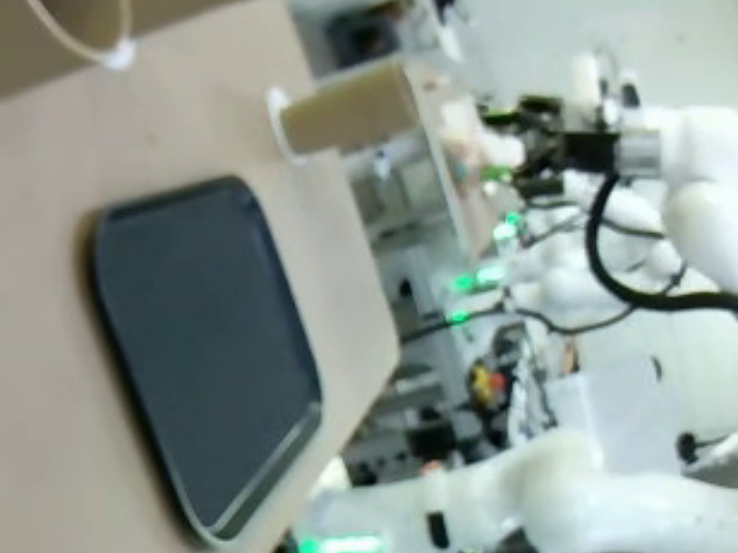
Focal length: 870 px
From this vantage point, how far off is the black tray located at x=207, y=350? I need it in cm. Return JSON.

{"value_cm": 68.9}

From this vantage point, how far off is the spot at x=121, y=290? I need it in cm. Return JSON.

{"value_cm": 58.8}

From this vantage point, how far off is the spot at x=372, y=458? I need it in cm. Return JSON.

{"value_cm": 307.7}

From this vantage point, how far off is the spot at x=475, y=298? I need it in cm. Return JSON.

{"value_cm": 268.7}

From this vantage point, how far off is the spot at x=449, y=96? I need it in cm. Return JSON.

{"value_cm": 245.9}

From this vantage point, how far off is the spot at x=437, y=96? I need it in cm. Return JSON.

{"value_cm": 237.9}

